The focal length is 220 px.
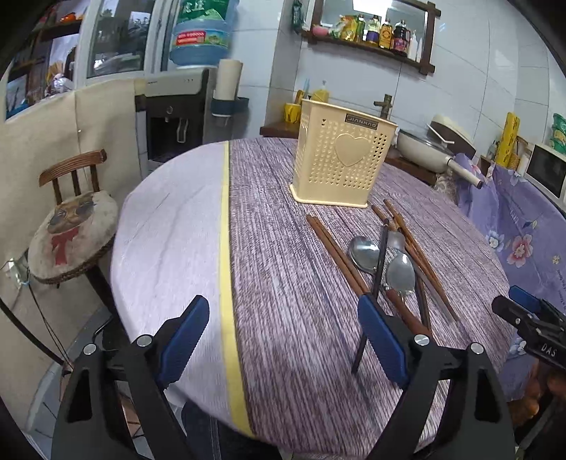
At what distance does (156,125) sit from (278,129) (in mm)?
541

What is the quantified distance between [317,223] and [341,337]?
159 millimetres

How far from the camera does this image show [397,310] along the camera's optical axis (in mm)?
189

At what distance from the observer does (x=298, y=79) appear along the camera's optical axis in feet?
3.388

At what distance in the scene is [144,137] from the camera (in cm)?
76.2

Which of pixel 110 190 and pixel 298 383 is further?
pixel 110 190

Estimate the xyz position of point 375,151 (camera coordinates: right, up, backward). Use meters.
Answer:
(0.140, 0.130, -0.290)

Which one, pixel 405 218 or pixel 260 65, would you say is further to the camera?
pixel 260 65

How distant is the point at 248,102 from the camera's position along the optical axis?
786 mm

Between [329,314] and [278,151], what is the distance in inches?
18.24

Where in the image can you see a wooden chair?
[76, 226]

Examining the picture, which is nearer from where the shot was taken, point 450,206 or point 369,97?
point 450,206

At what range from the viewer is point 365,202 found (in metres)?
0.353

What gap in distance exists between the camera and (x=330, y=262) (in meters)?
0.236

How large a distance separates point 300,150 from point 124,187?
866 mm

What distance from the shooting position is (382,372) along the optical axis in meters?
0.138

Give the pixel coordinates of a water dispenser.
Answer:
(177,113)

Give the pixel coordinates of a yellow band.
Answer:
(226, 247)

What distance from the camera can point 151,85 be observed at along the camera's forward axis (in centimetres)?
59.5

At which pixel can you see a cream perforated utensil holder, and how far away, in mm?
(341, 160), 293 mm

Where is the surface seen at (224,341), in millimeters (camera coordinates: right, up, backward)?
(-45, -79, -147)
